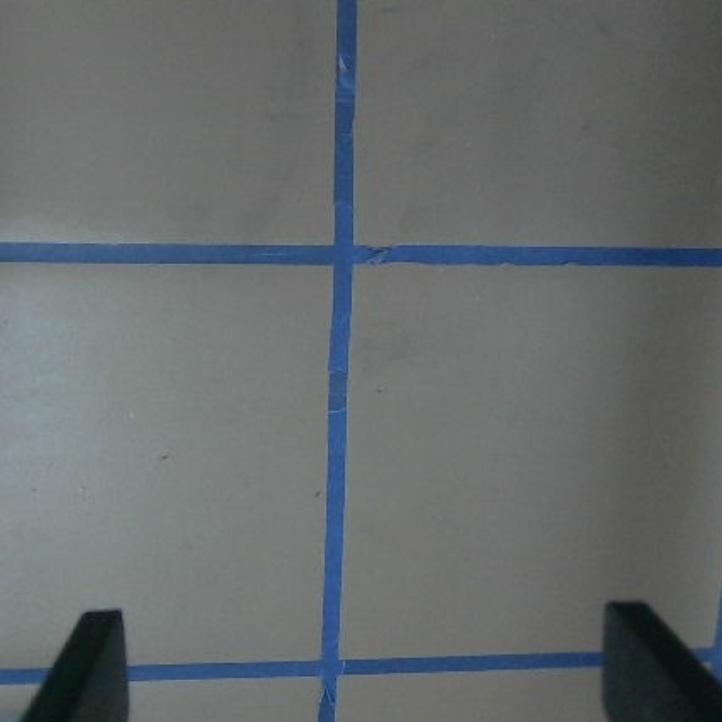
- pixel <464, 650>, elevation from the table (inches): 0.0
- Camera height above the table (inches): 15.9
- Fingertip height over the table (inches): 10.3
